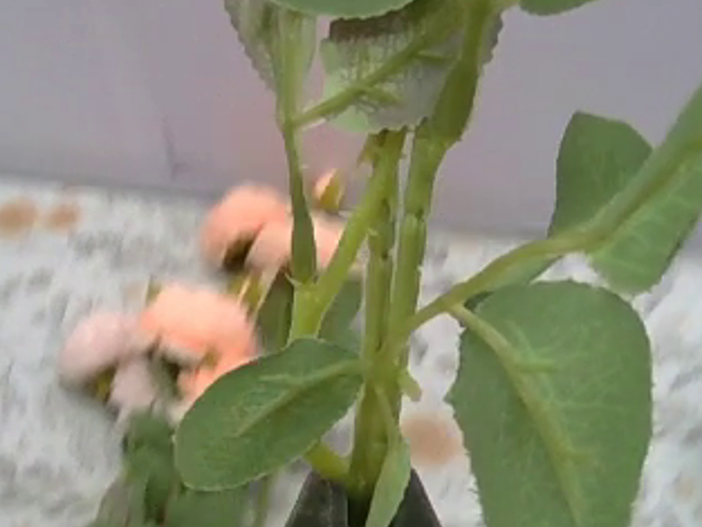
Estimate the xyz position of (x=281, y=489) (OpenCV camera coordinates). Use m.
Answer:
(-0.043, 0.141, 0.536)

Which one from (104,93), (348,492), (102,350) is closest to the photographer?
(348,492)

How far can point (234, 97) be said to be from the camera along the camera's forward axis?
66.3 centimetres

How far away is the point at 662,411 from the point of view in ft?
1.827

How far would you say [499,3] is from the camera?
110mm

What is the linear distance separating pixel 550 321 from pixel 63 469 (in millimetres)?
514

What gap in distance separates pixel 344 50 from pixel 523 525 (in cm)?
6.3

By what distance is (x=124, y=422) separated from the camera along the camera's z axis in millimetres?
538

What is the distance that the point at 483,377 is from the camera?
0.357ft

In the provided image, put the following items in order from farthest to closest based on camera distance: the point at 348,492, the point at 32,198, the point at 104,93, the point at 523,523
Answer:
the point at 32,198
the point at 104,93
the point at 348,492
the point at 523,523

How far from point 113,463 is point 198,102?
275 millimetres

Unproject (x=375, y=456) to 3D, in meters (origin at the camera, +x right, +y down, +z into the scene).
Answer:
(0.004, 0.028, 0.124)

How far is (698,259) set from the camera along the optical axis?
0.644 meters

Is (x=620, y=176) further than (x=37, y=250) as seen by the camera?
No

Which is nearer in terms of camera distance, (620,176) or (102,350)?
(620,176)

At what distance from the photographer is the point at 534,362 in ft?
0.344

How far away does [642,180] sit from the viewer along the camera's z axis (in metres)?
0.108

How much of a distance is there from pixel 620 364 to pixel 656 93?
51.2 cm

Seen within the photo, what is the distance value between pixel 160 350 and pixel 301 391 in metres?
0.406

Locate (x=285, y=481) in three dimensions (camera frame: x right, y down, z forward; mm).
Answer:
(-41, 136, 541)

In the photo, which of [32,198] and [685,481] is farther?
[32,198]

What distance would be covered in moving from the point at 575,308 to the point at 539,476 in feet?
0.068

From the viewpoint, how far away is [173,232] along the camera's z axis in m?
0.699
